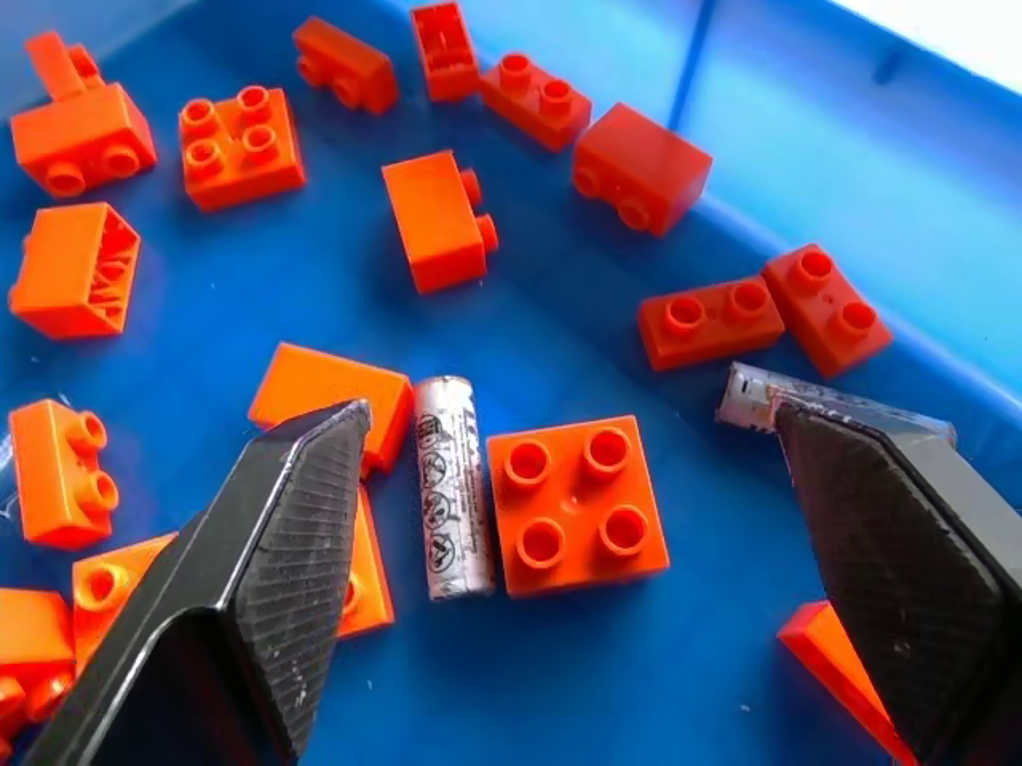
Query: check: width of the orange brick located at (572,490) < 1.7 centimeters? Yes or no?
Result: no
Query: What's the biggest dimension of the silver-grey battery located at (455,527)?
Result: It comes to about 4.7 centimeters.
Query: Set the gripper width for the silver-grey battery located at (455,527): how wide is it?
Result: 1.3 centimeters
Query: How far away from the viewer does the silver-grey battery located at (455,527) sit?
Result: Close to 12.7 centimeters.
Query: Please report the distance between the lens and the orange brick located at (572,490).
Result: Roughly 12.4 centimeters.
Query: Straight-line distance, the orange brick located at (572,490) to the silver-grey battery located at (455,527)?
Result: Around 2.5 centimeters.
